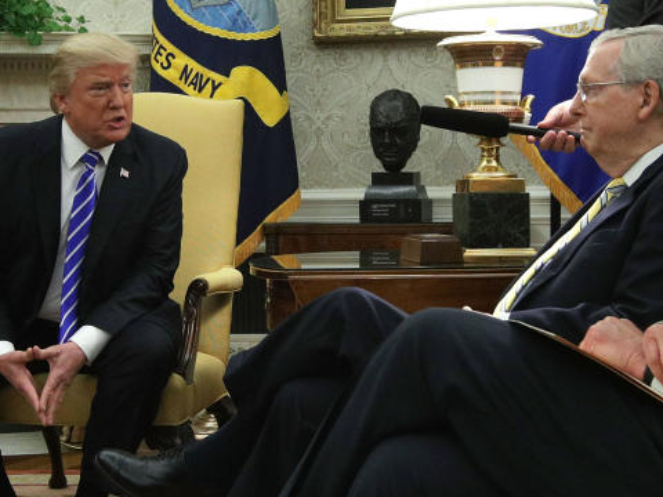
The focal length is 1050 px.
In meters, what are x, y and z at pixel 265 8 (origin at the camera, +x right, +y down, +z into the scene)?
(-0.26, -0.93, 4.08)

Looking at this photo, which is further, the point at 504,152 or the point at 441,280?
the point at 504,152

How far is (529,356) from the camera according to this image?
1.50 metres

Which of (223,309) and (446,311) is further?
(223,309)

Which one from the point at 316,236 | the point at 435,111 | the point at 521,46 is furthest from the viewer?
the point at 316,236

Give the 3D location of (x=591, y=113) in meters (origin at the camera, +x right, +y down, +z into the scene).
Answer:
(0.51, -0.27, 2.05)

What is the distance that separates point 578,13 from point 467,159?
1.47 meters

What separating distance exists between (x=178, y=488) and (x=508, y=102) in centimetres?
148

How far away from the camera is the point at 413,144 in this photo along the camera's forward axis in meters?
3.91

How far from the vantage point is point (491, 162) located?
296cm

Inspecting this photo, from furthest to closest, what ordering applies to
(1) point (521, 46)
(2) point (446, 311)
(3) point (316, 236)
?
(3) point (316, 236) → (1) point (521, 46) → (2) point (446, 311)

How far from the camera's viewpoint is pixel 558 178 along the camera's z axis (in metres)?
3.84

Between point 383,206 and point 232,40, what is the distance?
35.4 inches

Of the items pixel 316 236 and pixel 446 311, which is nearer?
pixel 446 311

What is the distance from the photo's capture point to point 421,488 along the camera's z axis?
148cm

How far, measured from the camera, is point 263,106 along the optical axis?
4136 millimetres

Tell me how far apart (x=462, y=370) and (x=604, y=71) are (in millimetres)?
802

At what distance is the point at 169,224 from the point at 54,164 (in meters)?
0.33

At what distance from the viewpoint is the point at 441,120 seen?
243cm

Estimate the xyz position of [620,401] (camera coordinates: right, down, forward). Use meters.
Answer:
(0.40, 0.21, 1.45)

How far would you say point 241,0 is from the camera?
4.06 metres

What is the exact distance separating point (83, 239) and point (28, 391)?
0.43m

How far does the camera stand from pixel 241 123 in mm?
3171
